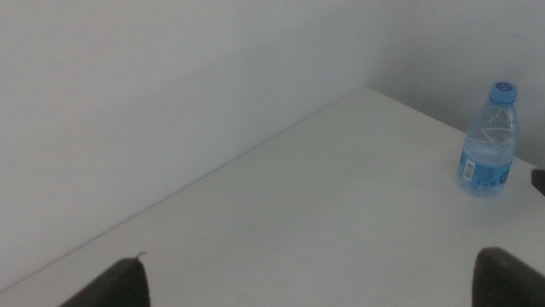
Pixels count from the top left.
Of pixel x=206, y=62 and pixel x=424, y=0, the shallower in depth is pixel x=206, y=62.
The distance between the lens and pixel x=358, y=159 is 0.784 meters.
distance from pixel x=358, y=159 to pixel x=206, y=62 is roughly 0.270 meters
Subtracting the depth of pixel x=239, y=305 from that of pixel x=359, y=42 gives 0.292 meters.
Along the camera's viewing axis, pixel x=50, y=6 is 0.510 meters out.
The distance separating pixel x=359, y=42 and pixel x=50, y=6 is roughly 0.507 meters.
